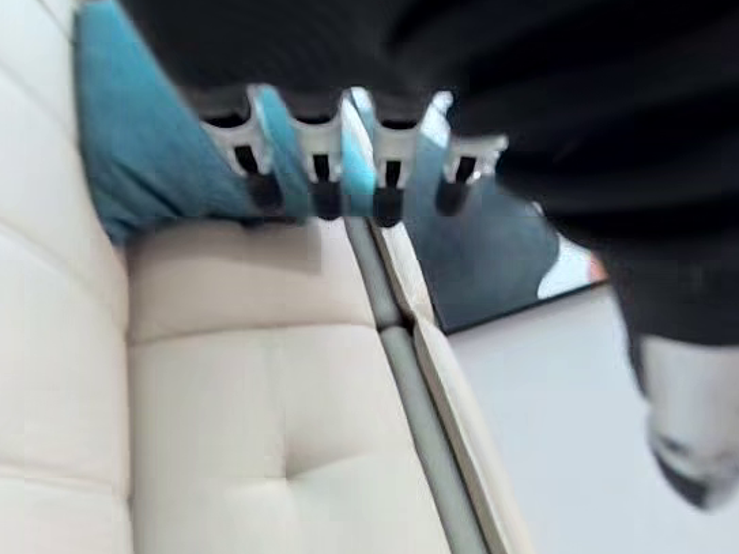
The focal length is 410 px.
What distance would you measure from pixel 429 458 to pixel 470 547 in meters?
0.116

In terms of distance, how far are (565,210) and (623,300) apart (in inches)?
1.20

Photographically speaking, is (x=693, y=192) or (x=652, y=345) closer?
(x=693, y=192)

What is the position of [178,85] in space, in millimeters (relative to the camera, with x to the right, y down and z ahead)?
(-54, -54, 121)

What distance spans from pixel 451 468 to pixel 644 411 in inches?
16.80

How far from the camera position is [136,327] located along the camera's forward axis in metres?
0.504

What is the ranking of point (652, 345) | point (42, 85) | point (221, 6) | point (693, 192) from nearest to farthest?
point (693, 192) → point (221, 6) → point (652, 345) → point (42, 85)

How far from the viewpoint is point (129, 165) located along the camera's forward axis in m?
0.514

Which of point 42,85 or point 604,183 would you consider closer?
point 604,183

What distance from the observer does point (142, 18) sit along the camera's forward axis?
0.099 meters

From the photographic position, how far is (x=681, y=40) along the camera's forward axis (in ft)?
0.149

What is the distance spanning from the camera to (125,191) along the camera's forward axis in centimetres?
52.3

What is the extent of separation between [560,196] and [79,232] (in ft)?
1.779

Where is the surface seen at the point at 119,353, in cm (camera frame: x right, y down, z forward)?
(-29.4, 9.0, 48.9)

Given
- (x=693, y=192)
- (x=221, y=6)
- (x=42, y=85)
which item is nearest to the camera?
(x=693, y=192)

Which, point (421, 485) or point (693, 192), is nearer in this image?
point (693, 192)

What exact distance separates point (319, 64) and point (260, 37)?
0.058 ft

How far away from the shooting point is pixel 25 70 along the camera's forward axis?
469 millimetres

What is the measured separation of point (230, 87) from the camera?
0.122 m

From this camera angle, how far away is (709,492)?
15.4 cm

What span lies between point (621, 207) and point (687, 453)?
0.461 ft

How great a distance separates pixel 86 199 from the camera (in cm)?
50.6

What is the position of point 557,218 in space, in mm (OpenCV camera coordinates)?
(36, -11, 77)
